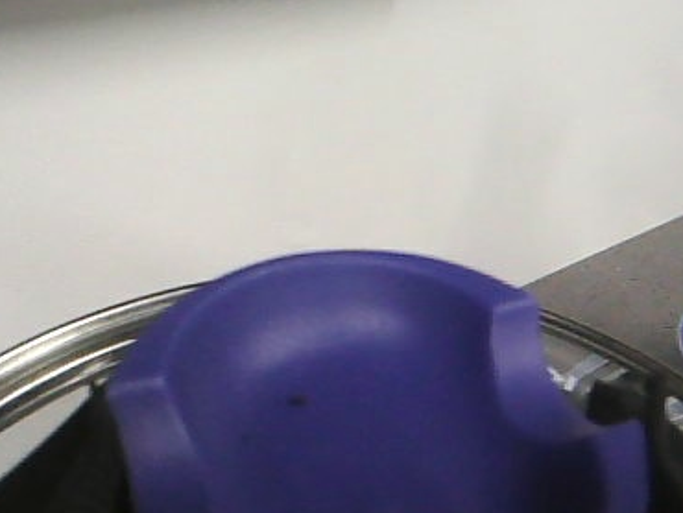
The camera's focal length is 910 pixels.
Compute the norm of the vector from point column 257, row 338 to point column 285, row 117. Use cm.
Approximately 40.6 centimetres.

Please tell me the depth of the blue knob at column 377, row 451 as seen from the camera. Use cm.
Maybe 11.2 centimetres.

